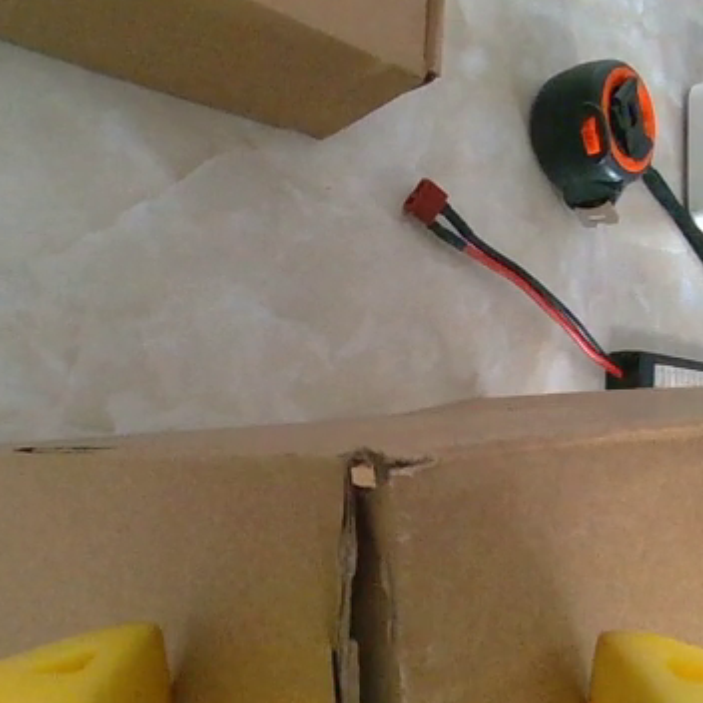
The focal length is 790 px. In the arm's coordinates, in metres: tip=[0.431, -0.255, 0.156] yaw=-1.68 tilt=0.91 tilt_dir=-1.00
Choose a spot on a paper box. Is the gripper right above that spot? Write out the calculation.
Paper box: at (288, 12)
Where the gripper would land: (380, 666)
Error right in the image ~ 0.048 m, after correcting for the viewing angle (in raw pixels, the point is left of the landing spot)
Error up in the image ~ 0.131 m
Image right, in the arm's axes = (cos(yaw), sin(yaw)) = (cos(-1.68), sin(-1.68)) = (-0.109, -0.994)
Image up, in the arm's axes = (-sin(yaw), cos(yaw)) = (0.994, -0.109)
Move = error right * image right + error up * image up = 0.048 * (-0.109, -0.994) + 0.131 * (0.994, -0.109) = (0.125, -0.062) m
Target = tip + move = (0.431, -0.255) + (0.125, -0.062) = (0.556, -0.317) m
Distance to move = sqrt(0.125**2 + (-0.062)**2) = 0.140 m
Lined up (within 0.02 m)? 0.140 >= 0.02, so no
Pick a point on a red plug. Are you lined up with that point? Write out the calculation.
Red plug: at (424, 204)
Where the gripper would land: (380, 666)
Error right in the image ~ 0.143 m
Error up in the image ~ 0.110 m
Image right, in the arm's axes = (cos(yaw), sin(yaw)) = (cos(-1.68), sin(-1.68)) = (-0.109, -0.994)
Image up, in the arm's axes = (-sin(yaw), cos(yaw)) = (0.994, -0.109)
Move = error right * image right + error up * image up = 0.143 * (-0.109, -0.994) + 0.110 * (0.994, -0.109) = (0.094, -0.154) m
Target = tip + move = (0.431, -0.255) + (0.094, -0.154) = (0.525, -0.409) m
Distance to move = sqrt(0.094**2 + (-0.154)**2) = 0.180 m
Lined up (within 0.02 m)? 0.180 >= 0.02, so no
